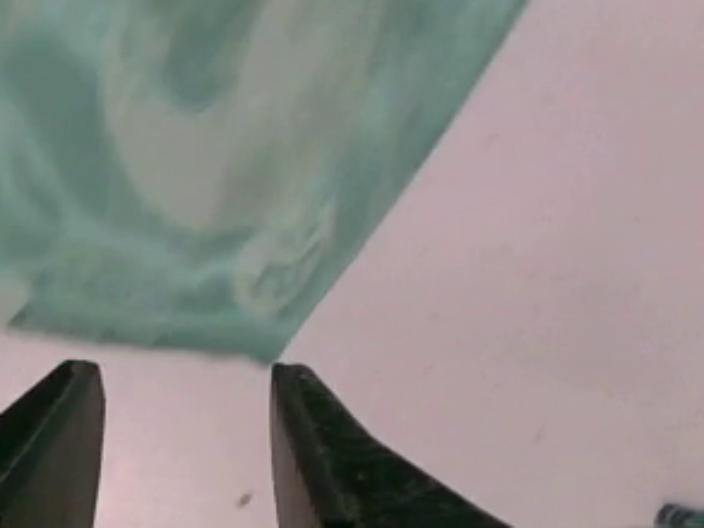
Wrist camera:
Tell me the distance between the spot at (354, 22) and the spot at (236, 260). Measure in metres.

0.076 m

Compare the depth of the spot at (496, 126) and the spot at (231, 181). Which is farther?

the spot at (496, 126)

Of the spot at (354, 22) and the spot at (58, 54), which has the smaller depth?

the spot at (58, 54)

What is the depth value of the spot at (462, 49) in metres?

0.300 m

